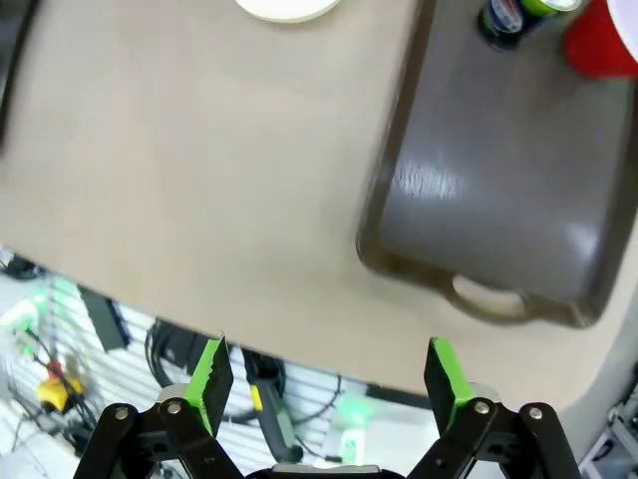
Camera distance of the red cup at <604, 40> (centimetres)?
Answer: The red cup at <604, 40> sits about 19.8 cm away.
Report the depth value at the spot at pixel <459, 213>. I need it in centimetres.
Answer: About 32.3 cm.
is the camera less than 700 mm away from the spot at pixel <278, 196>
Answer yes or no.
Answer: yes
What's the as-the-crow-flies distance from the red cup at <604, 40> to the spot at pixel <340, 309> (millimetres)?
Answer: I get 358 mm.
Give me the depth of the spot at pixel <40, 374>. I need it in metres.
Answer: It's about 0.605 m away.
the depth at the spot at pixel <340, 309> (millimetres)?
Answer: Somewhere near 360 mm.
